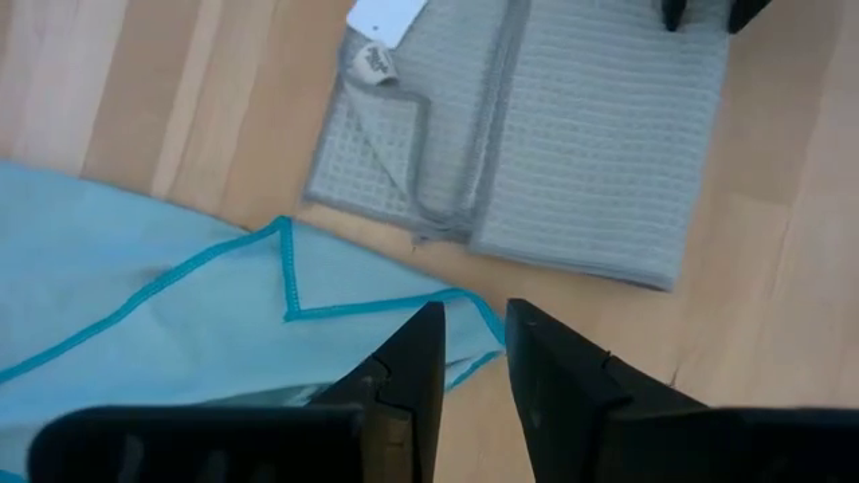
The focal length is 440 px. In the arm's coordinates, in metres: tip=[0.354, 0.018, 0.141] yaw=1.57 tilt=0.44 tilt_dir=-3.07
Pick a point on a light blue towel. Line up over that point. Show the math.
Light blue towel: at (141, 326)
Where the gripper would land: (461, 302)
Error right in the picture ≈ -0.184 m
Error up in the picture ≈ -0.013 m
Picture right, in the arm's axes = (cos(yaw), sin(yaw)) = (cos(1.57), sin(1.57)) = (0.001, 1.000)
Picture up, in the arm's axes = (-sin(yaw), cos(yaw)) = (-1.000, 0.001)
Move = error right * picture right + error up * picture up = -0.184 * (0.001, 1.000) + (-0.013) * (-1.000, 0.001) = (0.013, -0.184) m
New position = tip + move = (0.354, 0.018) + (0.013, -0.184) = (0.367, -0.166) m
Distance to move = sqrt(0.013^2 + (-0.184)^2) = 0.184 m
Lined up before the move (within 0.02 m)? 0.184 >= 0.02, so no
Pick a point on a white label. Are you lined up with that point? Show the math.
White label: at (380, 19)
Where the gripper would land: (461, 302)
Error right in the picture ≈ -0.046 m
Error up in the picture ≈ 0.169 m
Picture right, in the arm's axes = (cos(yaw), sin(yaw)) = (cos(1.57), sin(1.57)) = (0.001, 1.000)
Picture up, in the arm's axes = (-sin(yaw), cos(yaw)) = (-1.000, 0.001)
Move = error right * picture right + error up * picture up = -0.046 * (0.001, 1.000) + 0.169 * (-1.000, 0.001) = (-0.169, -0.046) m
New position = tip + move = (0.354, 0.018) + (-0.169, -0.046) = (0.185, -0.028) m
Distance to move = sqrt((-0.169)^2 + (-0.046)^2) = 0.175 m
Lined up (within 0.02 m)? 0.175 >= 0.02, so no
